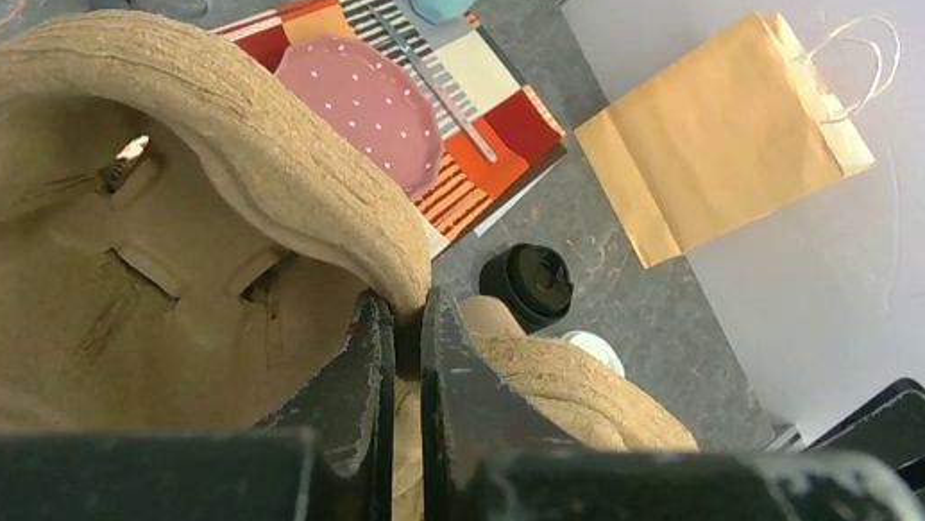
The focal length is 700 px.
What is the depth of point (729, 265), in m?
0.983
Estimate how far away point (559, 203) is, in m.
0.870
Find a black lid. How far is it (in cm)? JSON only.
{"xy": [539, 273], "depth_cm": 71.0}
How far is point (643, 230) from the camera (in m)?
0.908
